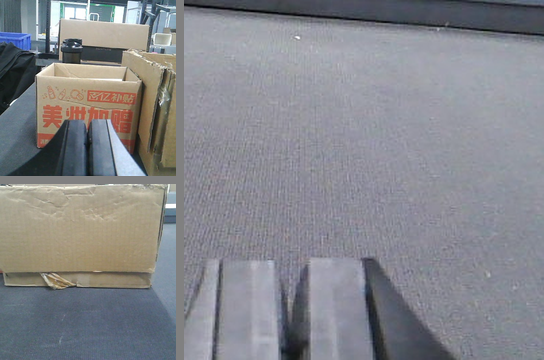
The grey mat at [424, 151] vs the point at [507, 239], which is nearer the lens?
the point at [507, 239]
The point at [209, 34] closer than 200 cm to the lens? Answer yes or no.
yes
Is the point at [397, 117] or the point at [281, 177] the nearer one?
the point at [281, 177]
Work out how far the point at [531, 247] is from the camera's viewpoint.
43.6 cm
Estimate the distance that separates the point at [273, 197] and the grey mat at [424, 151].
15.0 cm
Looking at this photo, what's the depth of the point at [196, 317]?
9.6 cm
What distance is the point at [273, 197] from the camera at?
44.9 cm
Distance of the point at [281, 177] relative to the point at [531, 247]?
17.2 cm
